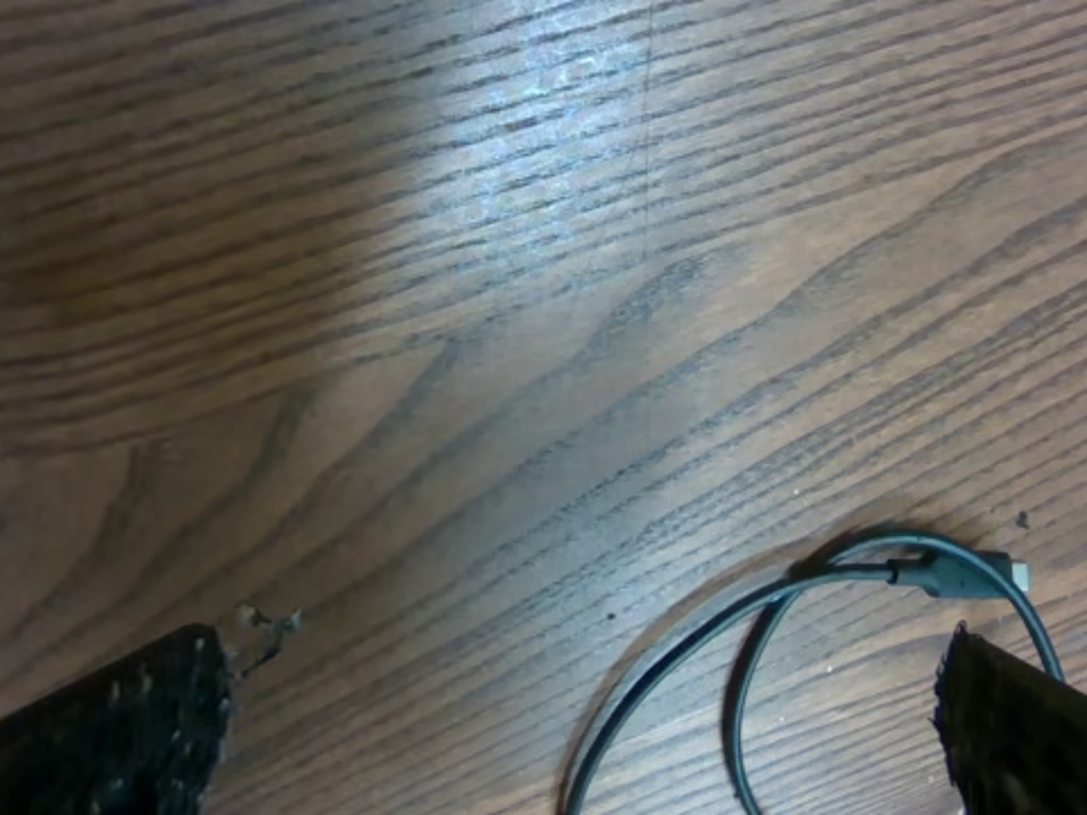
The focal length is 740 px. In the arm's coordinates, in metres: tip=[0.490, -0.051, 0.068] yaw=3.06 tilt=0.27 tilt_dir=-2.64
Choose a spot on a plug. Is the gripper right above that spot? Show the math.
Plug: at (936, 573)
Going straight down, the gripper lands at: (514, 463)
Gap right in the picture: about 0.113 m
Gap up in the picture: about -0.041 m
Picture right, in the arm's axes = (cos(yaw), sin(yaw)) = (cos(3.06), sin(3.06)) = (-0.997, 0.082)
Picture up, in the arm's axes = (-sin(yaw), cos(yaw)) = (-0.082, -0.997)
Move = gap right * picture right + gap up * picture up = 0.113 * (-0.997, 0.082) + (-0.041) * (-0.082, -0.997) = (-0.109, 0.050) m
Goal = tip + move = (0.490, -0.051) + (-0.109, 0.050) = (0.381, -0.001) m
Distance to move = sqrt((-0.109)^2 + 0.050^2) = 0.120 m
Lined up (within 0.02 m)? 0.120 >= 0.02, so no
